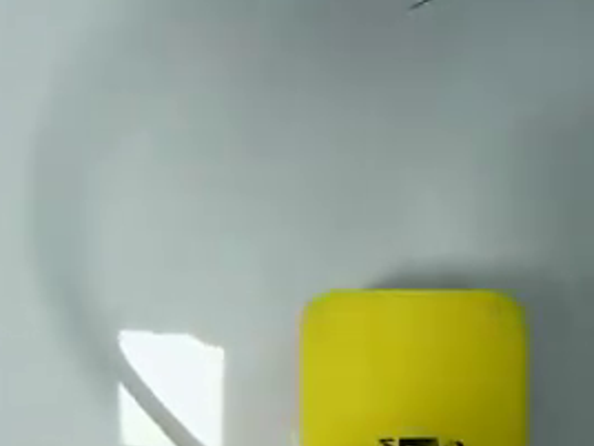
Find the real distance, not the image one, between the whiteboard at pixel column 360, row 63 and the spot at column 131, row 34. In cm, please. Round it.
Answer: 9 centimetres
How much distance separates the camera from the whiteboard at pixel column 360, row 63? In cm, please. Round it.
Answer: 14 centimetres
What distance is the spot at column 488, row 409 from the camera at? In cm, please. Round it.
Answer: 8 centimetres
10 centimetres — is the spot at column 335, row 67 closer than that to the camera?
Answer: no
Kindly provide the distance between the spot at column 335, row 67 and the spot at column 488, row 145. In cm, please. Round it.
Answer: 5 centimetres
